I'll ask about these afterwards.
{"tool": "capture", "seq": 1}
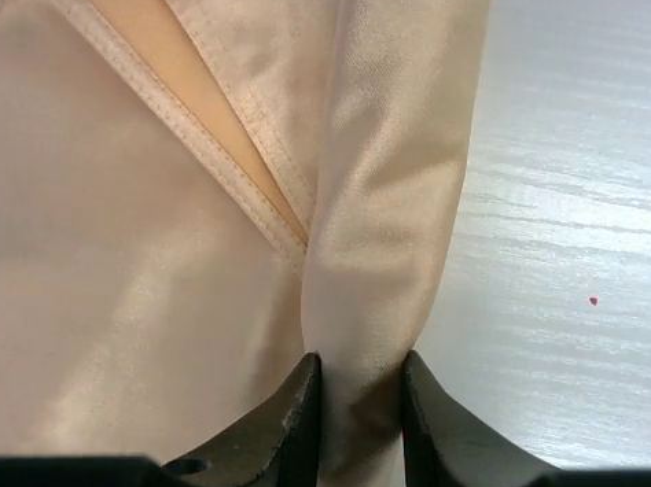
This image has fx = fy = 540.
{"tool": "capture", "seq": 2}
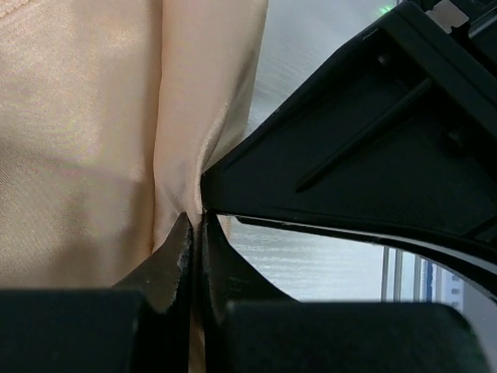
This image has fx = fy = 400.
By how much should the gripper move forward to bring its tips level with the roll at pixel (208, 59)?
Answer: 4.7 centimeters.
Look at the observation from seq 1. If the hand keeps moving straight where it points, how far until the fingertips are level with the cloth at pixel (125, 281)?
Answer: 3.1 centimeters.
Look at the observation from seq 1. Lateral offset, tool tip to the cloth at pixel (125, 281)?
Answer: 7.4 centimeters to the left.
